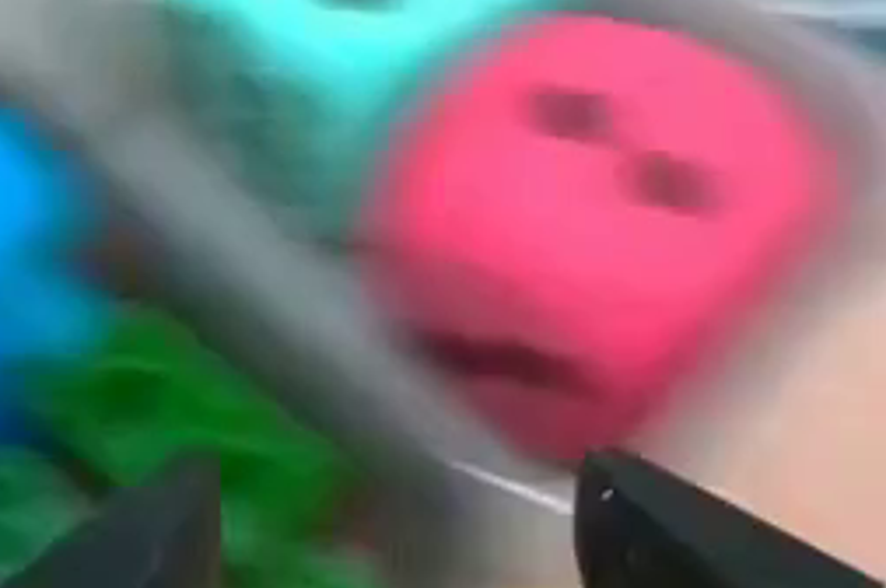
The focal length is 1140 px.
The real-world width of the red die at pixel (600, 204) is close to 9.7 cm.
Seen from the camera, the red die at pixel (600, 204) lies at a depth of 24.0 cm.
